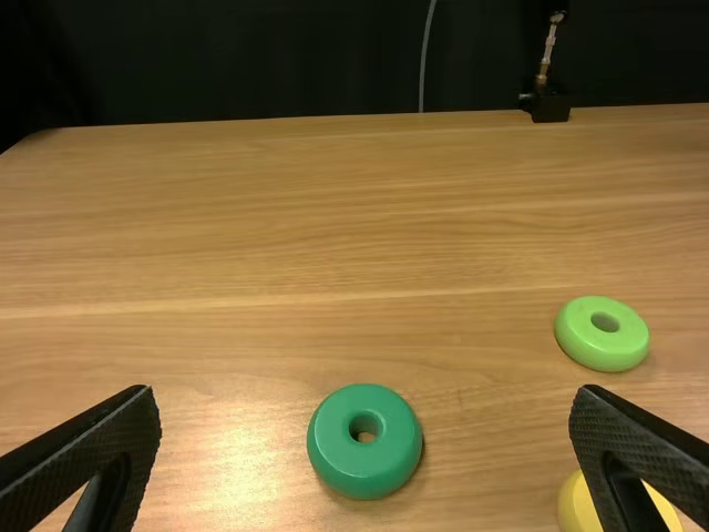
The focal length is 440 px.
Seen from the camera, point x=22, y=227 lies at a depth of 394 mm.
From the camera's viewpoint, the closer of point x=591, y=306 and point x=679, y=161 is point x=591, y=306.
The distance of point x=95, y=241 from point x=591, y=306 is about 394 mm.
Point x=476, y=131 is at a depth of 534 mm.
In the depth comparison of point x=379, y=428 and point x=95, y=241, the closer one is point x=379, y=428.
